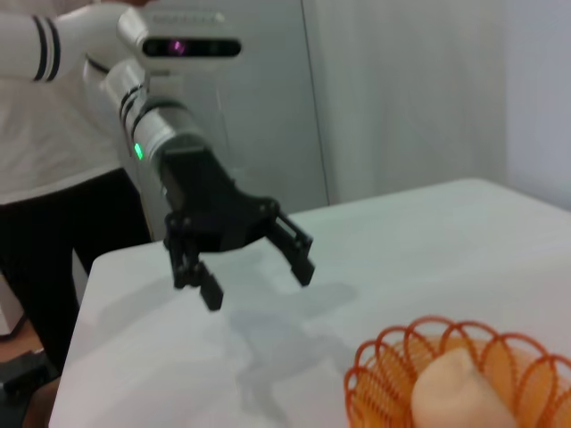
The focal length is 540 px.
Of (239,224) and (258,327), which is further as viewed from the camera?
(258,327)

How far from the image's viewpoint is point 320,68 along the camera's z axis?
74.29 inches

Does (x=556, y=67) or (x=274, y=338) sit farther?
(x=556, y=67)

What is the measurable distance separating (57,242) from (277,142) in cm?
95.4

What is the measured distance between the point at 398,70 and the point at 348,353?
1030 millimetres

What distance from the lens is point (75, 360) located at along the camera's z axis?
1.616 ft

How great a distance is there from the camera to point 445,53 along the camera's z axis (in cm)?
113.3

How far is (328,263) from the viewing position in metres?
0.628

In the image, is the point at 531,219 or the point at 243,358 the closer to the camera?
the point at 243,358

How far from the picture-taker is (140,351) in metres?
0.494

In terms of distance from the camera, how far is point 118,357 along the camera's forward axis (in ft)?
1.606

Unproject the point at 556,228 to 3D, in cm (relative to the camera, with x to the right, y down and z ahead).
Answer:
(31.6, 1.6, 65.2)

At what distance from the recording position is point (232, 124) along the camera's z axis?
6.562 feet

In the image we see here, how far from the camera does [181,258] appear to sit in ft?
1.217

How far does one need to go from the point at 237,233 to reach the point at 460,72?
860mm

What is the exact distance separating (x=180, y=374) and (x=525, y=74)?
61.7 centimetres

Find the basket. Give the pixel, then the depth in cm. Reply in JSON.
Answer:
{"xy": [391, 385], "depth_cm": 35.8}

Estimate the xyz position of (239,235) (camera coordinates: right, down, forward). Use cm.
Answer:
(-3.7, 1.4, 38.5)
